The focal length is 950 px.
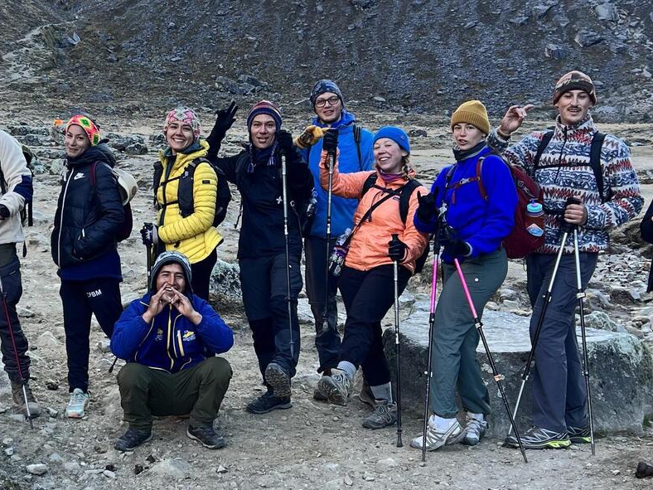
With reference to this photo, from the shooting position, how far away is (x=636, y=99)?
186 feet

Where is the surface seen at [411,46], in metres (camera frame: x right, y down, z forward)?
(5.56, -13.41, 65.82)

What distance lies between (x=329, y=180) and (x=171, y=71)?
55.9 metres

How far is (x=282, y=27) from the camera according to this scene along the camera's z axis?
6859 centimetres

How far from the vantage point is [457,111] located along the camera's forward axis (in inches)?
236

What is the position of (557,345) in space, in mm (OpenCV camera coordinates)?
(1330, 589, 5869)

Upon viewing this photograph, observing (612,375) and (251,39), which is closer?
(612,375)

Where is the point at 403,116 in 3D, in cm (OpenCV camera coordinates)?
(391, -676, 5132)

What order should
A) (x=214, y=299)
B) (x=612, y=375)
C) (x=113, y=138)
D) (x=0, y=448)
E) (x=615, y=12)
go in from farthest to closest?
(x=615, y=12) > (x=113, y=138) > (x=214, y=299) > (x=612, y=375) > (x=0, y=448)

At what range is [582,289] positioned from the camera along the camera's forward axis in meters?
5.79

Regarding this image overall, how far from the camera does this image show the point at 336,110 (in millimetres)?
6889

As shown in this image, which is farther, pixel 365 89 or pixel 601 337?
pixel 365 89

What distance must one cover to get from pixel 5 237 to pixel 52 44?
6350 cm

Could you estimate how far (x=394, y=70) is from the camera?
6241 cm

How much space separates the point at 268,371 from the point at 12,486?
1.94 metres

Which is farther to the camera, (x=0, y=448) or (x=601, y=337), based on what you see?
(x=601, y=337)

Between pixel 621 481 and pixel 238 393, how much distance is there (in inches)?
111

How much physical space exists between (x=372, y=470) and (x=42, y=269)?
7381 millimetres

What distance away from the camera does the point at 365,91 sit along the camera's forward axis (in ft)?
195

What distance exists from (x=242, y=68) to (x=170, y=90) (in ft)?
25.3

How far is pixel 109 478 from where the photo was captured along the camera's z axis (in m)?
5.33

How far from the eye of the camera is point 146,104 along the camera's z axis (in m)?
51.2

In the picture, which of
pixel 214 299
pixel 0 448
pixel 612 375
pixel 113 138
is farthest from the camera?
pixel 113 138
